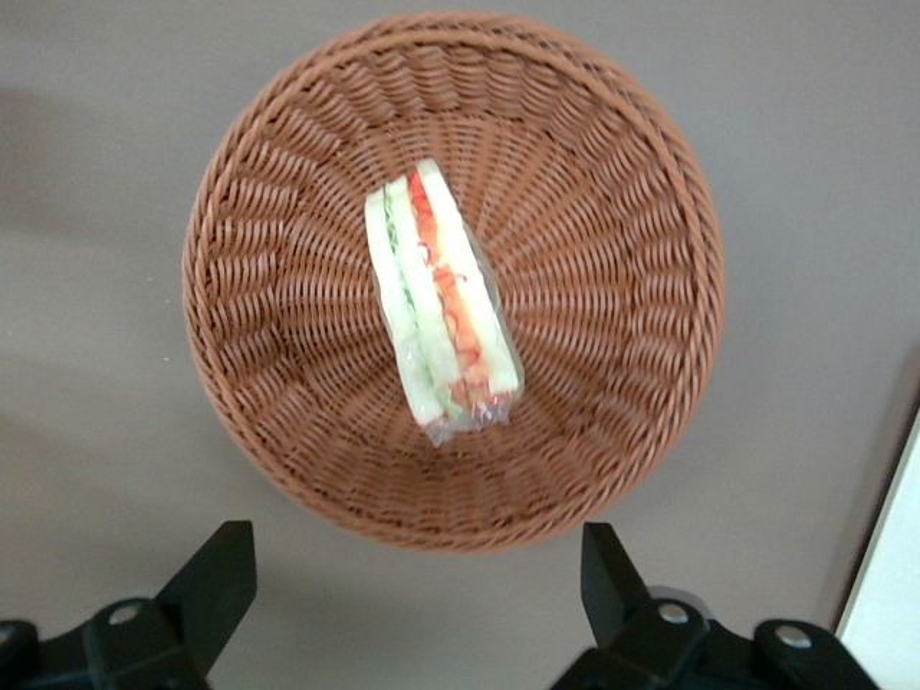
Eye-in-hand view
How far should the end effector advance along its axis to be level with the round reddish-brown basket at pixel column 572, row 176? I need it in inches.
7.2

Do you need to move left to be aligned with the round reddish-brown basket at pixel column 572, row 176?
No

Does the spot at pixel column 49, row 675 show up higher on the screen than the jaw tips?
No

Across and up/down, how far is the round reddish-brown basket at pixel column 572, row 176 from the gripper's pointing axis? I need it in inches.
3.0 right / 5.0 up

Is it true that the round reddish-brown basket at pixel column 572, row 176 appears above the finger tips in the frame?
Yes

